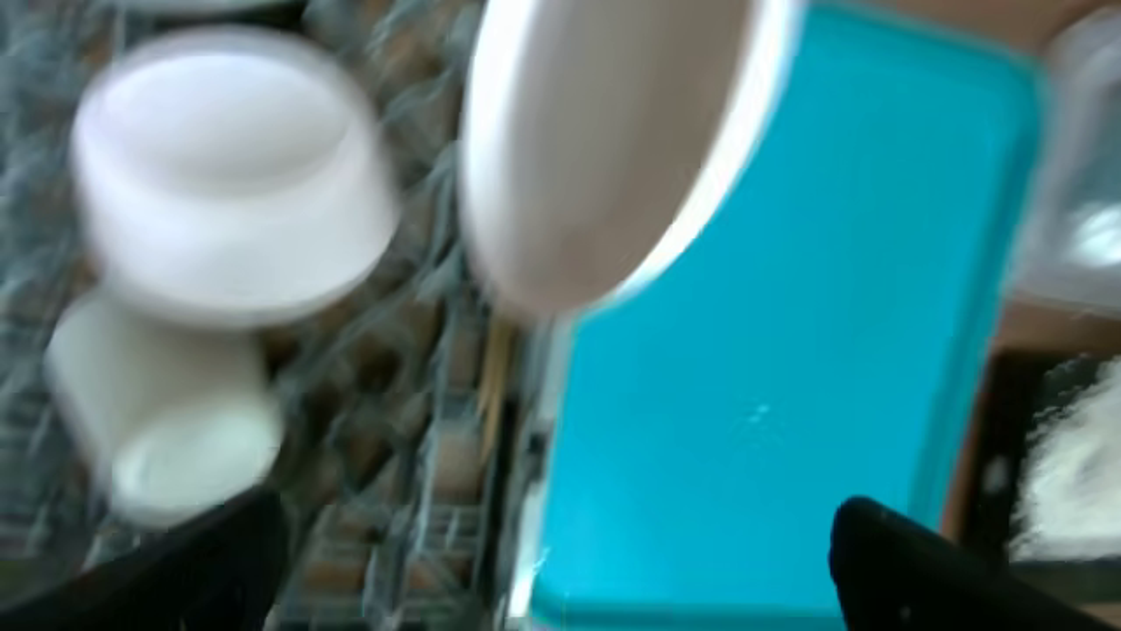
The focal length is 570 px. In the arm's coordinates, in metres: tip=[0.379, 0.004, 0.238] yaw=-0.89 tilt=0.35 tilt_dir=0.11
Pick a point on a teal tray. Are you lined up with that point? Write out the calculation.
Teal tray: at (773, 382)
Going straight down, the gripper lands at: (479, 308)
Error right in the image ≈ 0.193 m
Error up in the image ≈ -0.054 m
Image right, in the arm's axes = (cos(yaw), sin(yaw)) = (cos(-0.89), sin(-0.89)) = (0.629, -0.777)
Image up, in the arm's axes = (-sin(yaw), cos(yaw)) = (0.777, 0.629)
Move = error right × image right + error up × image up = 0.193 × (0.629, -0.777) + (-0.054) × (0.777, 0.629) = (0.079, -0.184) m
Target = tip + move = (0.379, 0.004) + (0.079, -0.184) = (0.458, -0.180) m
Length of the move = √(0.079² + (-0.184)²) = 0.200 m
Lined up (within 0.02 m)? 0.200 ≥ 0.02, so no
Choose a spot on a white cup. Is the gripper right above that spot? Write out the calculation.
White cup: at (239, 195)
Going straight down, the gripper lands at: (479, 308)
Error right in the image ≈ -0.085 m
Error up in the image ≈ 0.057 m
Image right, in the arm's axes = (cos(yaw), sin(yaw)) = (cos(-0.89), sin(-0.89)) = (0.629, -0.777)
Image up, in the arm's axes = (-sin(yaw), cos(yaw)) = (0.777, 0.629)
Move = error right × image right + error up × image up = -0.085 × (0.629, -0.777) + 0.057 × (0.777, 0.629) = (-0.009, 0.102) m
Target = tip + move = (0.379, 0.004) + (-0.009, 0.102) = (0.370, 0.106) m
Length of the move = √((-0.009)² + 0.102²) = 0.102 m
Lined up (within 0.02 m)? 0.102 ≥ 0.02, so no
